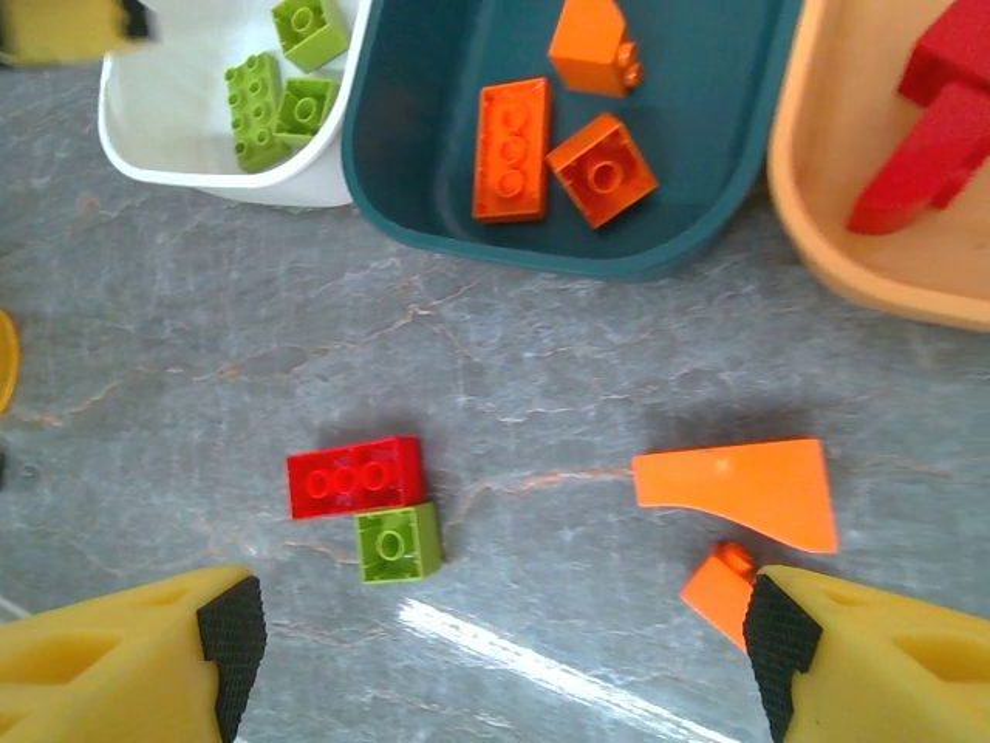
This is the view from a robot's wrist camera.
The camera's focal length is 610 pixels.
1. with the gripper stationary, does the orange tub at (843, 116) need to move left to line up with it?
Yes
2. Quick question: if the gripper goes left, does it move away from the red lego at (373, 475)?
No
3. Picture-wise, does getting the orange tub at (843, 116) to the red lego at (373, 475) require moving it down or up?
Down
